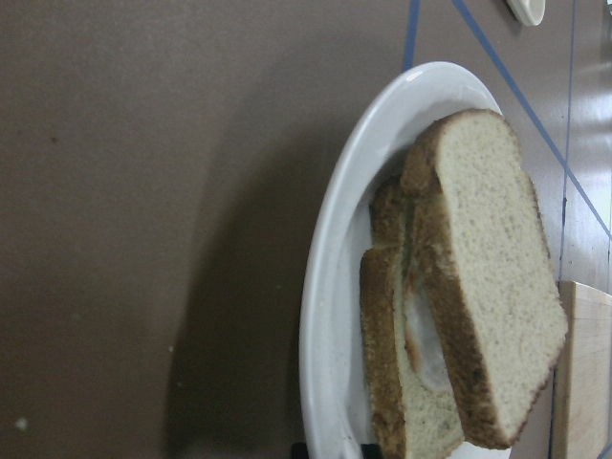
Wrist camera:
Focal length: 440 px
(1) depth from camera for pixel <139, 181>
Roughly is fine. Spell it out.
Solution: Five inches.
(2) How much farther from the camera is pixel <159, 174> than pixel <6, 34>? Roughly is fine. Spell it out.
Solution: One inch.
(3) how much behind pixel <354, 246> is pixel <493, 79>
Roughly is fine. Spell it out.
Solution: Seven inches.
